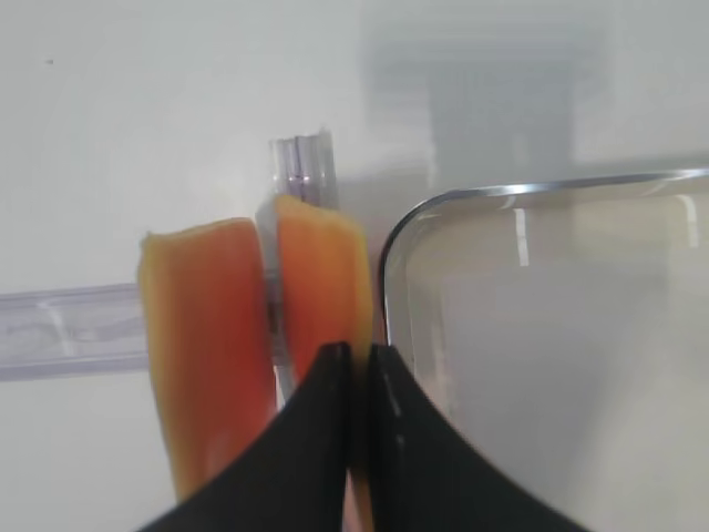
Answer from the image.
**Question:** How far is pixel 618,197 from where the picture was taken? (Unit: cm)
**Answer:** It's roughly 20.3cm from the lens.

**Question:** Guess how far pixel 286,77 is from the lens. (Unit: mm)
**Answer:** The camera is 199mm from pixel 286,77.

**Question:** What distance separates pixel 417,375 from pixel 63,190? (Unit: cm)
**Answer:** It comes to 15.6cm.

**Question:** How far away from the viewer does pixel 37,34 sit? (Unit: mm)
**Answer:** 202mm or so.

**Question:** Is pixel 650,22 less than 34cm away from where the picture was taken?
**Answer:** yes

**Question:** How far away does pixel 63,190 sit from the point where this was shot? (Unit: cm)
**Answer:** Close to 21.2cm.

